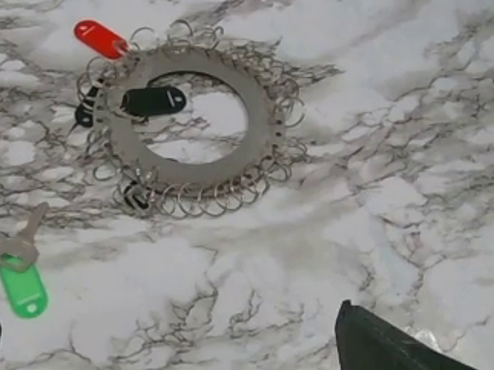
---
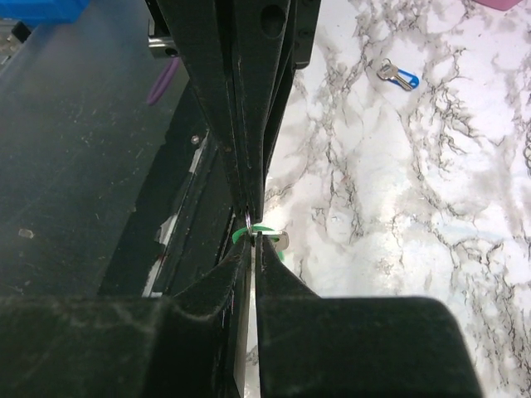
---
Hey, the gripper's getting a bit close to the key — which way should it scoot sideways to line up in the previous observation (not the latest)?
left
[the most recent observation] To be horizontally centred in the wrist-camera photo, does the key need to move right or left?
left
